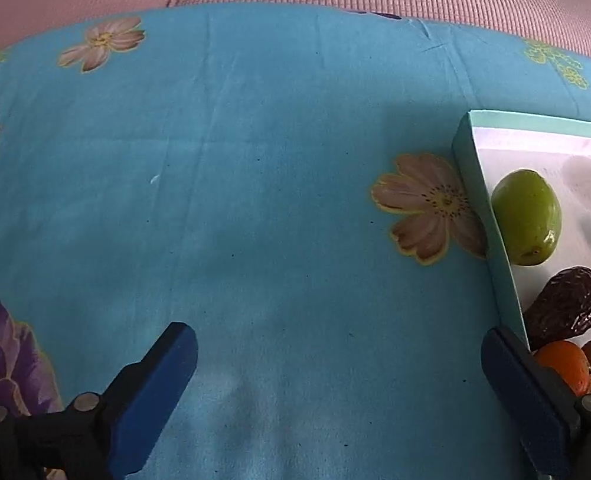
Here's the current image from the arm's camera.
**Which one is deeper in the image, the spot at (430, 5) or the spot at (518, 329)?
[A] the spot at (430, 5)
[B] the spot at (518, 329)**
A

**Camera distance of the spot at (401, 283)?
[A] 16.6 cm
[B] 26.1 cm**
A

**Is the camera closer to the spot at (179, 261) than to the spot at (521, 354)?
[A] Yes
[B] No**
B

**Please report the distance between the lens and the spot at (580, 315).
[A] 5.3 cm
[B] 12.6 cm
[C] 8.2 cm**
B

